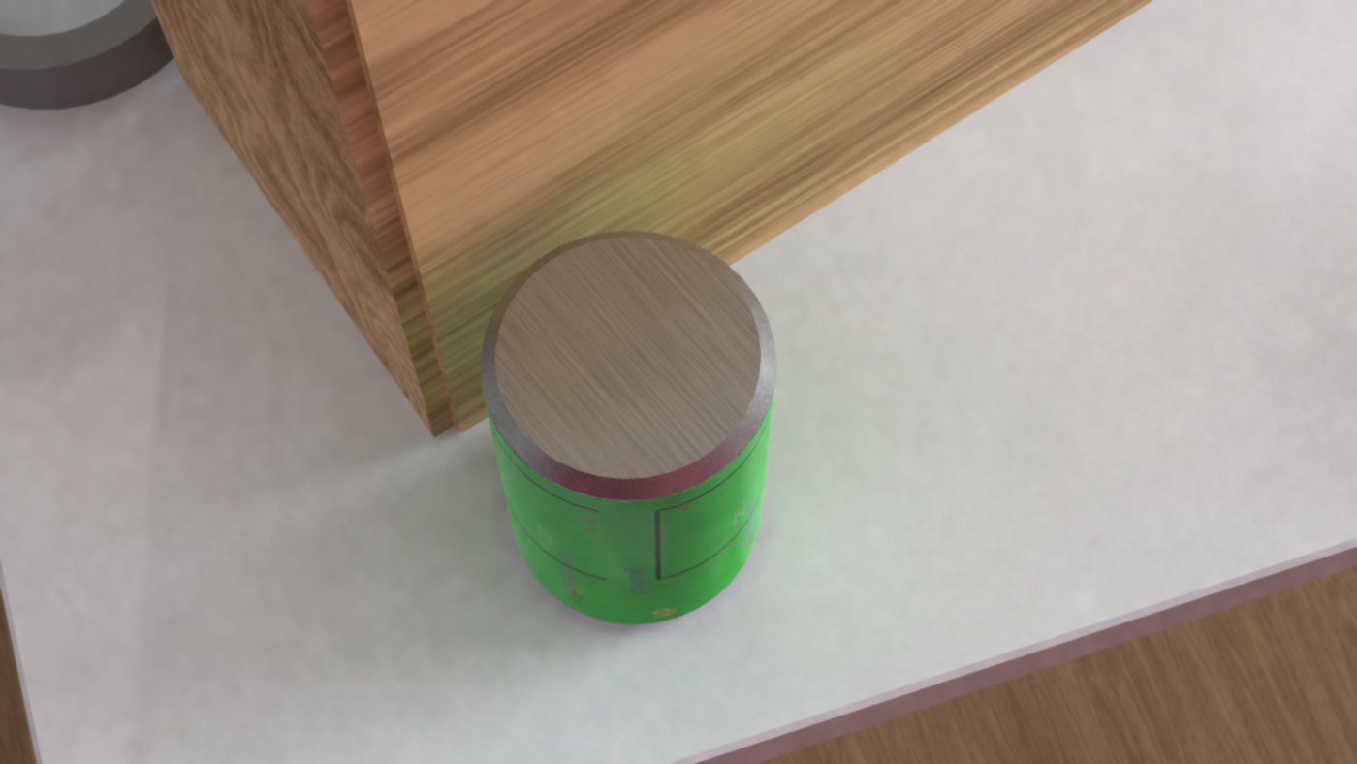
Camera distance of the can at pixel column 631, row 422? I need it in cm. Number only.
49.5

Camera distance of point column 143, row 9? I need it in cm. Number only.
64.5

Camera distance of point column 390, row 350? I need it in cm. Number only.
58.9

Camera distance of point column 716, row 479? I need it in cm. Number only.
49.8

Camera distance of point column 1346, row 745? I need it in cm. Number only.
136.5

